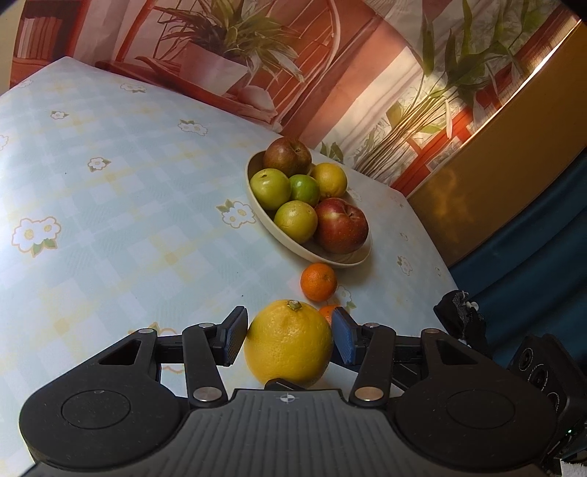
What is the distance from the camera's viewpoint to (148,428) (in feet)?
0.147

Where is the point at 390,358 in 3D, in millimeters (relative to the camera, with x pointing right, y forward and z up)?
(31, 76, -34)

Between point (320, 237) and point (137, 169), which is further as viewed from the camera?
point (320, 237)

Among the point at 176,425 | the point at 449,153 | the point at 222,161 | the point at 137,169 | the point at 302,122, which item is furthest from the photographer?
the point at 449,153

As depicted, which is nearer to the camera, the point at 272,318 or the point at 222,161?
the point at 272,318

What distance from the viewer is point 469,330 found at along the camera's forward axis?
0.419m

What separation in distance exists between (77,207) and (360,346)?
0.234m

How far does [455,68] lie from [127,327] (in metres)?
0.808

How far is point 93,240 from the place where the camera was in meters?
0.178

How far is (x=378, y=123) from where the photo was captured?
62.9 centimetres

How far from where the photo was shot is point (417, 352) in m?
0.088

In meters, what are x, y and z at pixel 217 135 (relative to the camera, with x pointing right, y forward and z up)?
(-0.102, 0.365, 0.162)

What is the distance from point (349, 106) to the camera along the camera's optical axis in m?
0.584

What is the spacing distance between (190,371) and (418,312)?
392 mm

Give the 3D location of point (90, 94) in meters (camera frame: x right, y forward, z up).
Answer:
(-0.274, 0.262, 0.212)

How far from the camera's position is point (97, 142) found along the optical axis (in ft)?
0.755

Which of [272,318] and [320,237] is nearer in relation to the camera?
[272,318]

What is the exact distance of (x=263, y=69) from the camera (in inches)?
18.71

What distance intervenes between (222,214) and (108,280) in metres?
0.137

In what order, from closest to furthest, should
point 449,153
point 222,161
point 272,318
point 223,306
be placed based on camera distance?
point 272,318 < point 223,306 < point 222,161 < point 449,153

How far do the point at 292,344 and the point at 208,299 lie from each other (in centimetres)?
10.4

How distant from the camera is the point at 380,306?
33.7 centimetres

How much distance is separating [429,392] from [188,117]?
1.367ft
